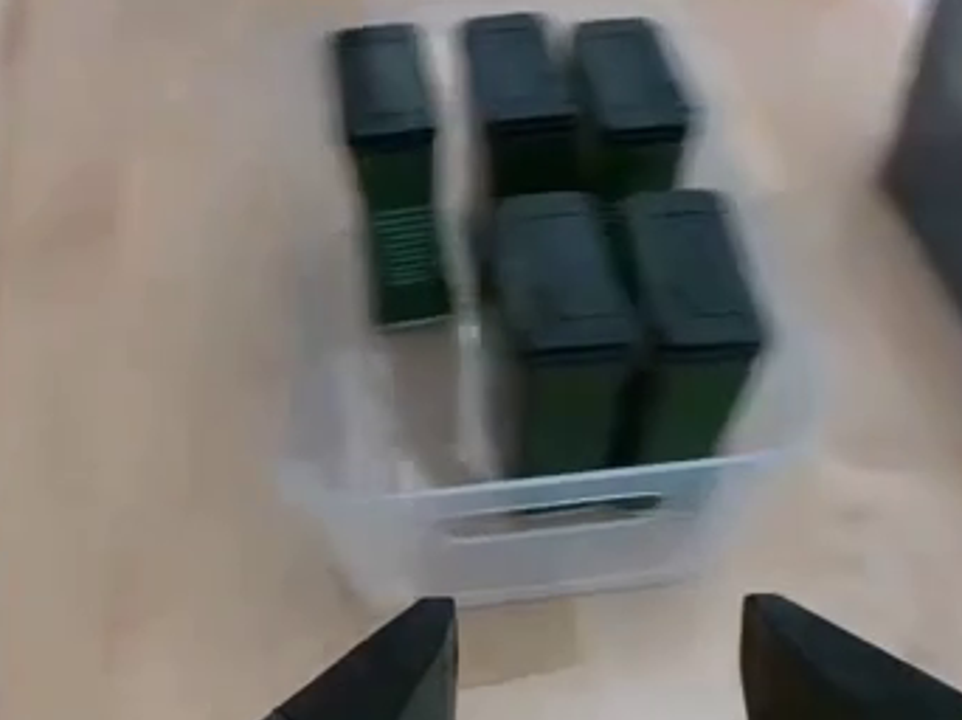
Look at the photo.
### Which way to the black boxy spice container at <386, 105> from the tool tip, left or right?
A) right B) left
B) left

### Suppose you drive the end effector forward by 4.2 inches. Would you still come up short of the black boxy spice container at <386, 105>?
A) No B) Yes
B) Yes

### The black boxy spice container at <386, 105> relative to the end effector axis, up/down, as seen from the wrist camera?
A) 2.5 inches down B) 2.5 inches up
B) 2.5 inches up

